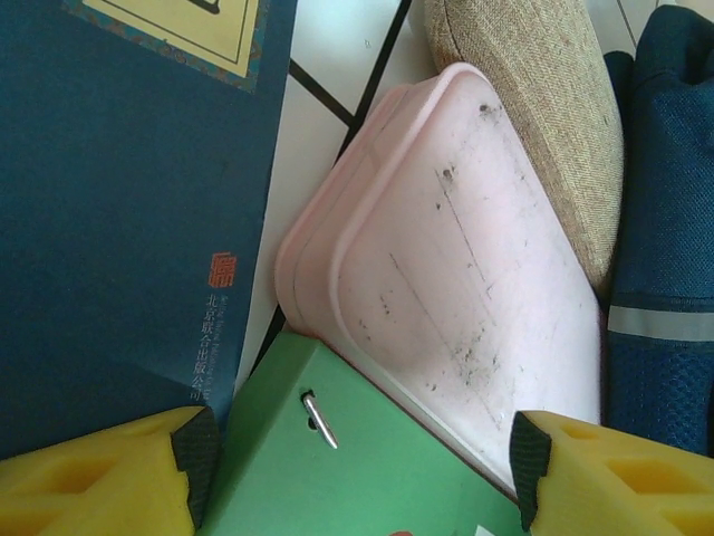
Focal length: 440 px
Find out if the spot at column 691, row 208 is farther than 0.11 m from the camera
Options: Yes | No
Yes

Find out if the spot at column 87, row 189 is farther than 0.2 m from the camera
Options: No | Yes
No

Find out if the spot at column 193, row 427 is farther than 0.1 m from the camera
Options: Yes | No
No

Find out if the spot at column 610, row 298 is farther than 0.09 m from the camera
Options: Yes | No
Yes

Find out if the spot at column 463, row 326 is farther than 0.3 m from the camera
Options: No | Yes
No

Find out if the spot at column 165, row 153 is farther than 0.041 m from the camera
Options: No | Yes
Yes

